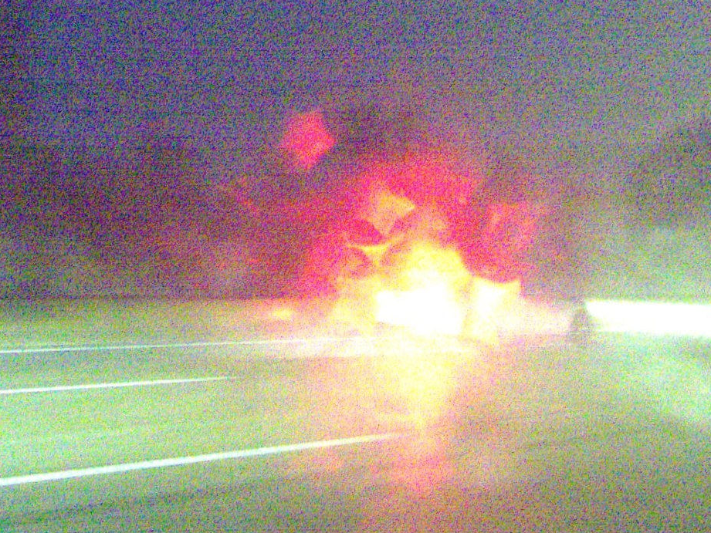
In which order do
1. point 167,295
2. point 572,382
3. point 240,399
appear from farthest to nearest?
point 167,295, point 572,382, point 240,399

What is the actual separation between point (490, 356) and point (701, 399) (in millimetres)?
3927

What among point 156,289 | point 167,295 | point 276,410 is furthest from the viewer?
point 156,289

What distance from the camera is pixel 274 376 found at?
32.2 ft

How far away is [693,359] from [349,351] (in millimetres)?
5897

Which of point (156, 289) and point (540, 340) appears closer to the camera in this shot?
point (540, 340)

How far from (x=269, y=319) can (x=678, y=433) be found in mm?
9825

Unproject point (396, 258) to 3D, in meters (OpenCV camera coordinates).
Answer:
(0.71, -0.13, 13.67)

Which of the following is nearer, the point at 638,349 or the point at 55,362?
the point at 55,362

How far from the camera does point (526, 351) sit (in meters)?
13.2

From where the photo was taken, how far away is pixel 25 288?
45.5 ft

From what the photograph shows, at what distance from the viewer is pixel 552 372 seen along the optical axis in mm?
10776

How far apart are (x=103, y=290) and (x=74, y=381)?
830 cm

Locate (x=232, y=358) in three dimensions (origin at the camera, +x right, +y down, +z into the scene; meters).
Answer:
(-1.86, 1.33, 11.34)

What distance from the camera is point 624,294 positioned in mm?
22493

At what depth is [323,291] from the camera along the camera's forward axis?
13.2 metres

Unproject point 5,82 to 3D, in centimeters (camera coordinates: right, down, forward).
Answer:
(-673, -341, 1414)

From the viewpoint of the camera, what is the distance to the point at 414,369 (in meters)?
10.7

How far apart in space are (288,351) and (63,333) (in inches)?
167

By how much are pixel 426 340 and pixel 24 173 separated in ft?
27.2

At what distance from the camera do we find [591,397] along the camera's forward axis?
8.95 m

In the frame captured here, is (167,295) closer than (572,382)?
No

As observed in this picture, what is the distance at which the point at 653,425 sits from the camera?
7550mm
